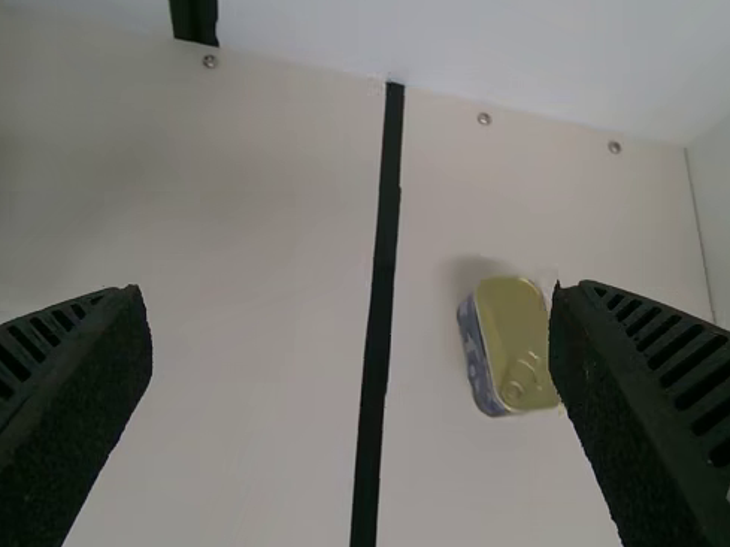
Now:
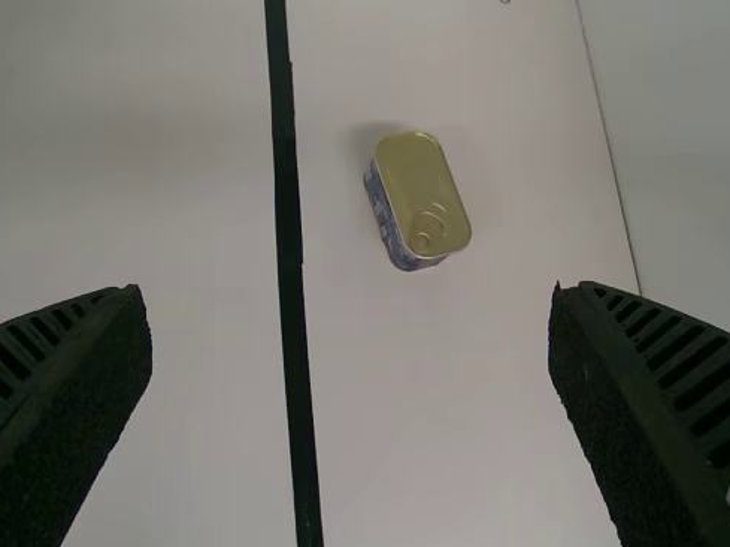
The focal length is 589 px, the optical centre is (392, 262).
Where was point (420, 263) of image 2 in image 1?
[507, 413]
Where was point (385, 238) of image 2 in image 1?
[473, 378]
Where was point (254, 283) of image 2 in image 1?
[334, 407]
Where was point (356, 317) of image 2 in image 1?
[432, 459]
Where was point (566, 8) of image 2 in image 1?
[676, 163]
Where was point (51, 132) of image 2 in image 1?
[168, 229]
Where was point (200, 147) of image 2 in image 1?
[303, 261]
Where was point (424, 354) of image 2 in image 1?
[499, 512]
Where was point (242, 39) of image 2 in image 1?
[357, 161]
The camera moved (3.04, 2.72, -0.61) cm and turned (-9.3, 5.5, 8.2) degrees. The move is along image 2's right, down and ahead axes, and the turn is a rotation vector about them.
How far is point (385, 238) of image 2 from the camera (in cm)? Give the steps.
In image 1: (473, 378)
Lens distortion: small
Without the rotation = (473, 378) rotated by (9.3, -5.5, -8.2) degrees = (424, 272)
Disparity in x = 424 - 385 = 39 px
Pixels from centre = 424 - 392 = 32 px
Depth = (focal length * move right - pixels from centre * move ahead) / disparity = (589 * 3.04 - 32 * (-0.61)) / 39 = (1790.56 - (-19.52)) / 39 = 1810.08 / 39 = 46.4 cm
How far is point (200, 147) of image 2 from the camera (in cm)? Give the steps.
In image 1: (303, 261)
Lens distortion: small
Without the rotation = (303, 261) rotated by (9.3, -5.5, -8.2) degrees = (237, 181)
Disparity in x = 237 - 200 = 37 px
Pixels from centre = 237 - 392 = -155 px
Depth = (focal length * move right - pixels from centre * move ahead) / disparity = (589 * 3.04 - (-155) * (-0.61)) / 37 = (1790.56 - 94.55) / 37 = 1696.01 / 37 = 45.8 cm
